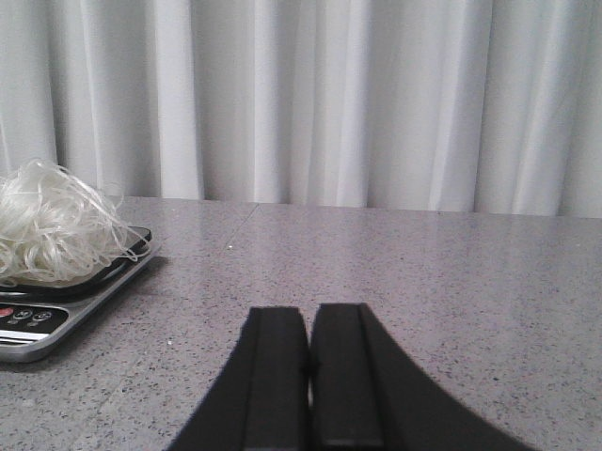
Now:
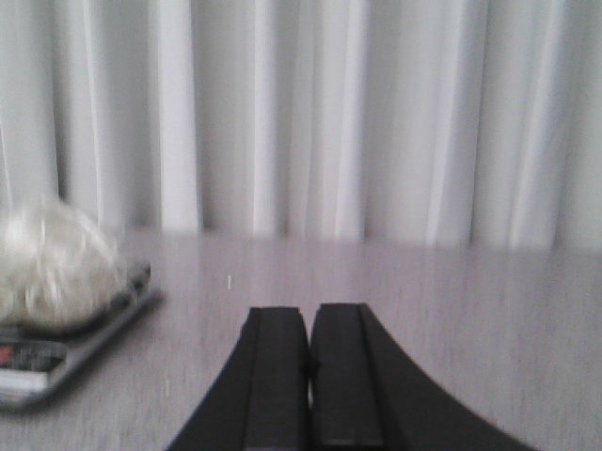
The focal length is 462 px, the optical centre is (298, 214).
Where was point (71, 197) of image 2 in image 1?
[71, 166]
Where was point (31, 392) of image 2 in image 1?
[31, 349]
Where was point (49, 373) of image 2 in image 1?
[49, 331]
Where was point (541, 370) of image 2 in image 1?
[543, 330]
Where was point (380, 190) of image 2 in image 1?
[383, 158]
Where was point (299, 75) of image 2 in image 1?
[301, 39]
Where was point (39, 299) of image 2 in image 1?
[39, 260]
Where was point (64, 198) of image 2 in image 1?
[63, 167]
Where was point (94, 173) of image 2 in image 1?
[93, 141]
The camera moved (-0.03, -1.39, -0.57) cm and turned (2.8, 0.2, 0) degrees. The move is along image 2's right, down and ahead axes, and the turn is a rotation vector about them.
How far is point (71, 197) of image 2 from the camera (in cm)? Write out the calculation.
Same point in image 1: (71, 166)
Lens distortion: small
Corrected for the turn = (71, 166) rotated by (-2.8, -0.2, 0) degrees = (70, 189)
Disparity in y = 189 − 197 = -8 px, too small to triangulate
Depth by eye ≈ 78.3 cm
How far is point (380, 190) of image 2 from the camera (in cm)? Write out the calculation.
Same point in image 1: (383, 158)
Lens distortion: small
Corrected for the turn = (383, 158) rotated by (-2.8, -0.2, 0) degrees = (381, 181)
Disparity in y = 181 − 190 = -9 px, too small to triangulate
Depth by eye ≈ 73.0 cm
